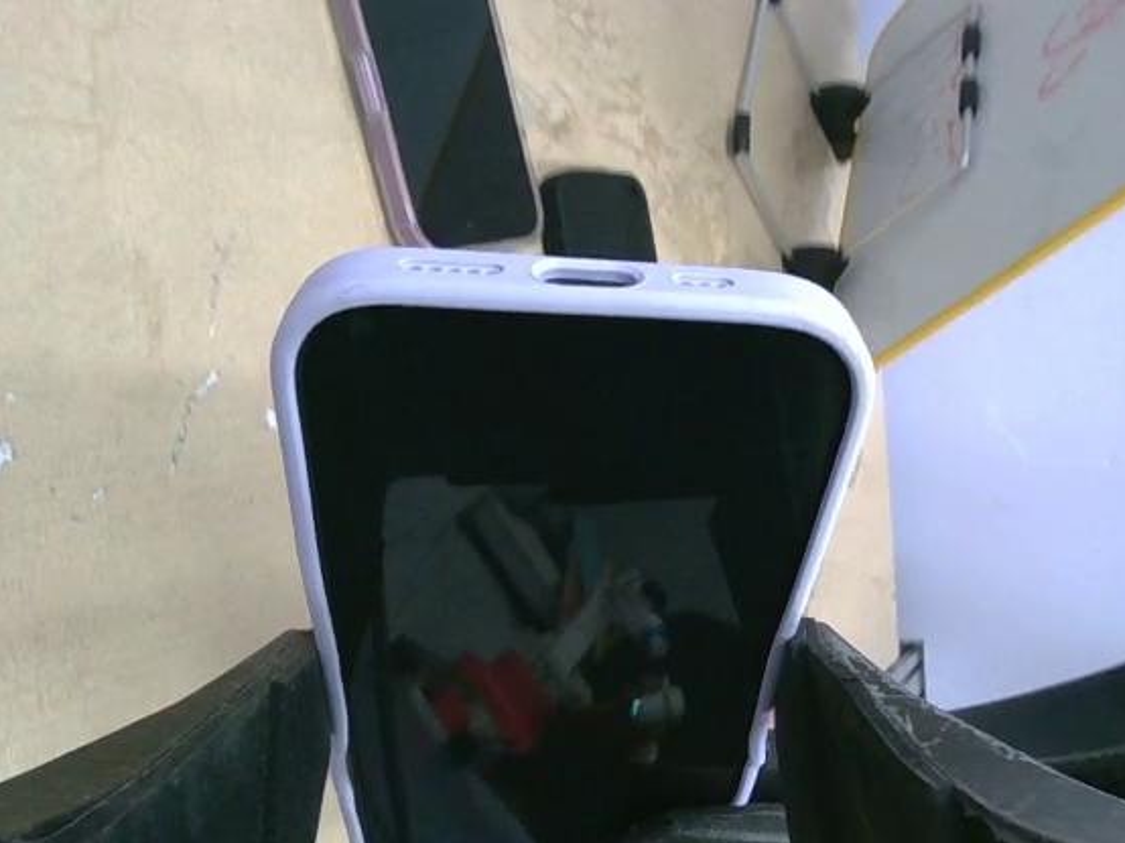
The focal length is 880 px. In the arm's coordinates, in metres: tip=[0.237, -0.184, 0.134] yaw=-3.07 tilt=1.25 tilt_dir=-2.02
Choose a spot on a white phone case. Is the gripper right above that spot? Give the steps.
White phone case: pixel (390, 275)
Going straight down, the gripper lands at: (564, 643)
Gap right in the picture ~ -0.058 m
Gap up in the picture ~ 0.041 m
Picture right, in the arm's axes = (cos(yaw), sin(yaw)) = (cos(-3.07), sin(-3.07)) = (-0.997, -0.072)
Picture up, in the arm's axes = (-sin(yaw), cos(yaw)) = (0.072, -0.997)
Move = gap right * picture right + gap up * picture up = -0.058 * (-0.997, -0.072) + 0.041 * (0.072, -0.997) = (0.061, -0.037) m
Goal = tip + move = (0.237, -0.184) + (0.061, -0.037) = (0.298, -0.221) m
Distance to move = sqrt(0.061**2 + (-0.037)**2) = 0.071 m
Lined up (within 0.02 m)? 0.071 >= 0.02, so no
